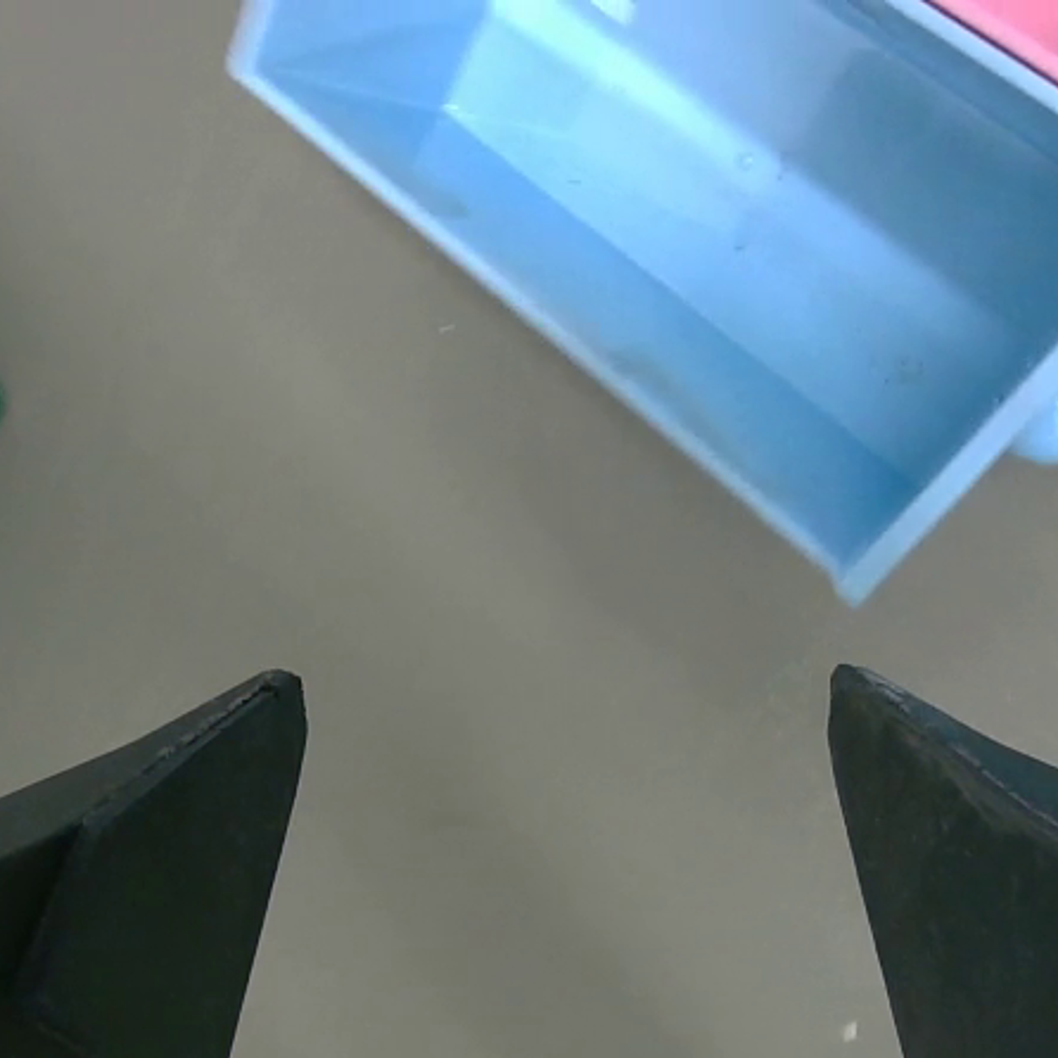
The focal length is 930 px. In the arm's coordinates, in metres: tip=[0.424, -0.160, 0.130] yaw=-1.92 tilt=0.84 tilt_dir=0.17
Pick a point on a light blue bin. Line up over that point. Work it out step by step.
Light blue bin: pixel (814, 226)
Going straight down, the gripper lands at: (763, 583)
Offset right in the image ≈ 0.012 m
Offset up in the image ≈ 0.085 m
Image right, in the arm's axes = (cos(yaw), sin(yaw)) = (cos(-1.92), sin(-1.92)) = (-0.342, -0.940)
Image up, in the arm's axes = (-sin(yaw), cos(yaw)) = (0.940, -0.342)
Move = offset right × image right + offset up × image up = 0.012 × (-0.342, -0.940) + 0.085 × (0.940, -0.342) = (0.076, -0.040) m
Goal = tip + move = (0.424, -0.160) + (0.076, -0.040) = (0.500, -0.200) m
Length of the move = √(0.076² + (-0.040)²) = 0.086 m
Lined up before the move (within 0.02 m)? 0.086 ≥ 0.02, so no
